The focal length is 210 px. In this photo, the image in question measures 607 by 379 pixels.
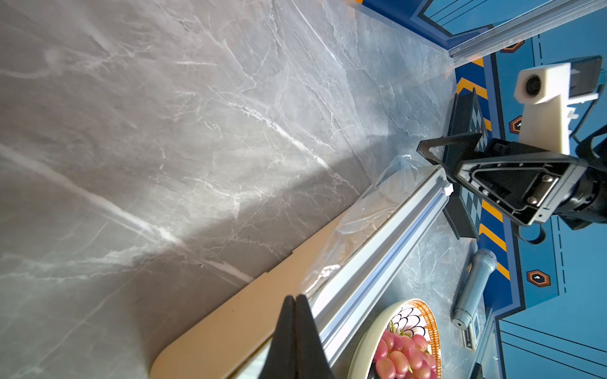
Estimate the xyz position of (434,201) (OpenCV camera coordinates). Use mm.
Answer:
(167, 17, 258)

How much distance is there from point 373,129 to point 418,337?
27.3cm

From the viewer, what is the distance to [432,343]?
0.981 ft

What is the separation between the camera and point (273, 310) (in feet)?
0.43

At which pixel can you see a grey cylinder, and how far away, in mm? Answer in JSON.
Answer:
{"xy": [473, 288], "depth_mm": 469}

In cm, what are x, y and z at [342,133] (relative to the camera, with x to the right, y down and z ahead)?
(5.5, -6.0, 25.6)

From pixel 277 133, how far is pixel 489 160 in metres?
0.21

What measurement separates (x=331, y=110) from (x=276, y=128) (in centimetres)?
8.4

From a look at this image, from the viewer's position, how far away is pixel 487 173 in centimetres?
23.0

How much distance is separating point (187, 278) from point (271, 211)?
3.05 inches

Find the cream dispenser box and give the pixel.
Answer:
[247, 315]

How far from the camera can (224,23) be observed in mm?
170

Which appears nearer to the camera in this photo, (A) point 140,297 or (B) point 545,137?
(A) point 140,297

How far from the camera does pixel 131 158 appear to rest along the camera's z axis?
0.13 meters

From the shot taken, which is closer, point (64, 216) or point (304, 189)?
point (64, 216)

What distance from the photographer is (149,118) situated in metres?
0.14

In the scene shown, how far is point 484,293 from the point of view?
67.5 cm

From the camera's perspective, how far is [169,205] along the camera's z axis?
5.48 inches

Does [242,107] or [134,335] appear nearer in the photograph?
[134,335]
